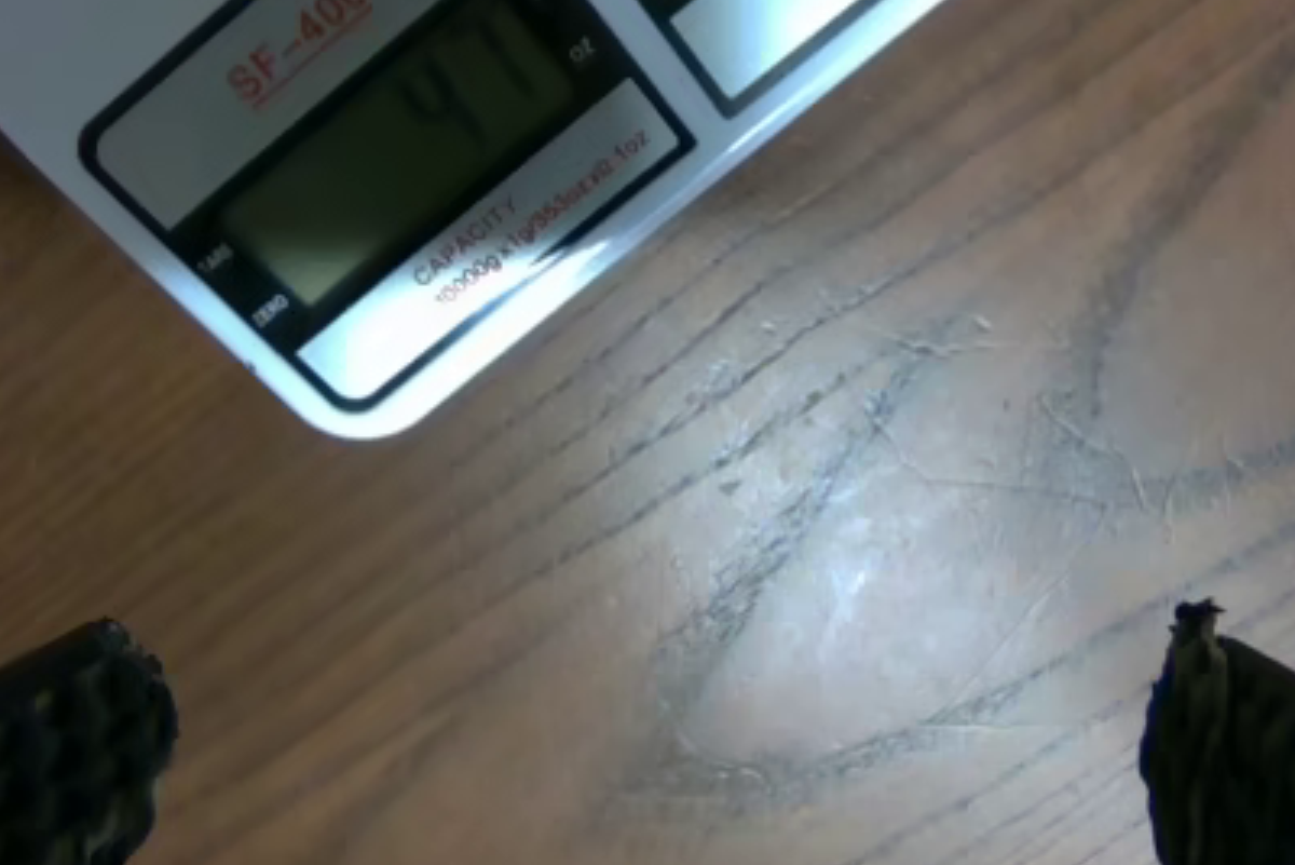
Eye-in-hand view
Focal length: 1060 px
The camera is staying still. Which way should the display move so it's centred from side to side in the photo?
right
what sideways direction should the scale at pixel (386,11) move in to be centred in the image horizontally?
right
Looking at the gripper camera image, is the display narrower than 0.85 centimeters?
no
